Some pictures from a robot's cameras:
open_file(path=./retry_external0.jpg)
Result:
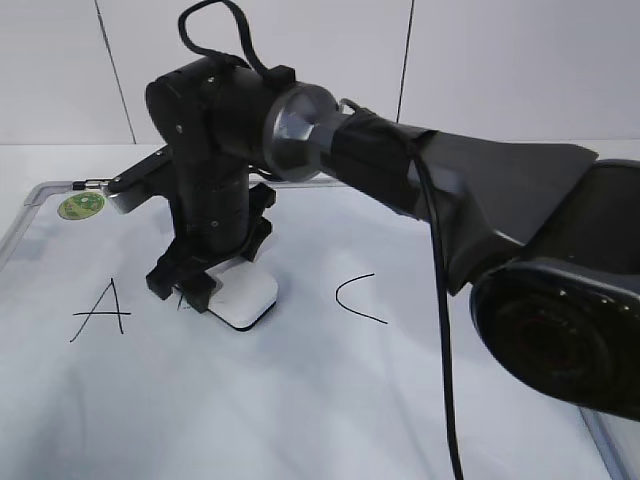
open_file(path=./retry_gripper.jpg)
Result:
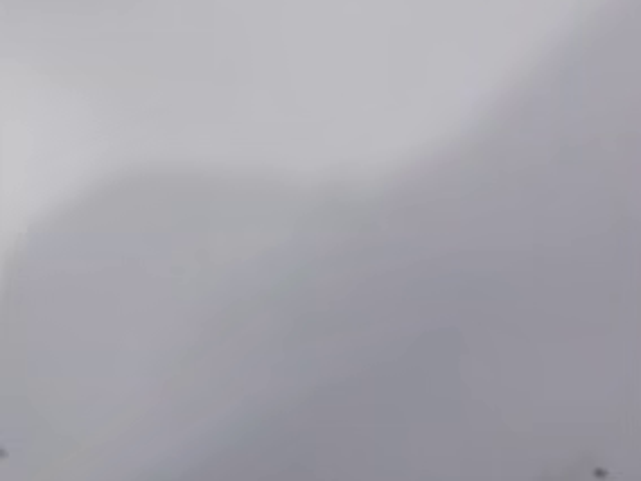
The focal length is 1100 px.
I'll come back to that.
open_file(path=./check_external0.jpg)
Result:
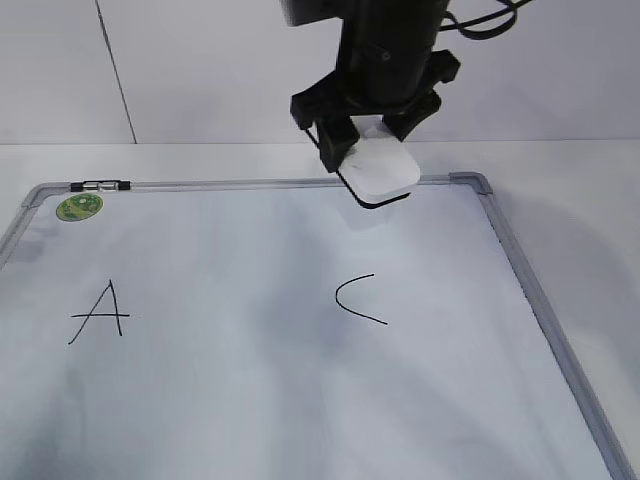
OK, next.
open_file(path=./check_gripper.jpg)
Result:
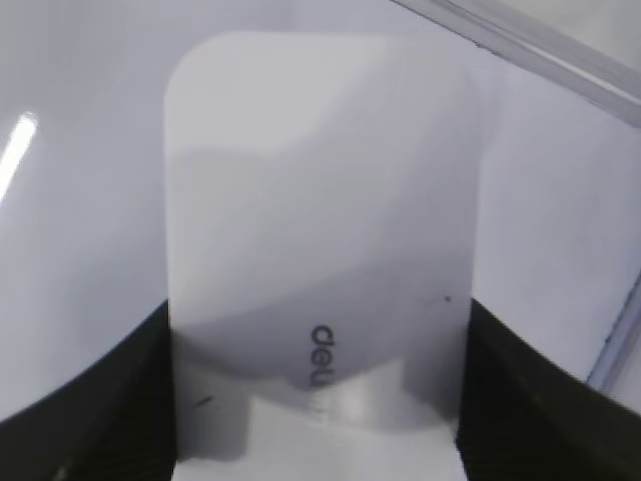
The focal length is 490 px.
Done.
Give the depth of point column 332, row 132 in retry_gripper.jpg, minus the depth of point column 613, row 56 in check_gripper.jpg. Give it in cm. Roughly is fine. -17 cm
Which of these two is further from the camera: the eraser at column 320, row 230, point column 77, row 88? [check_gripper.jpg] point column 77, row 88
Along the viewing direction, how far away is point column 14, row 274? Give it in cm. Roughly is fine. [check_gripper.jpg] around 27 cm
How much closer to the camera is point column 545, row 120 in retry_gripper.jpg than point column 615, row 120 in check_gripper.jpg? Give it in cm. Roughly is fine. 17 cm
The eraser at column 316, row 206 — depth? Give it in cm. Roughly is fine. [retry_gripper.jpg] around 10 cm
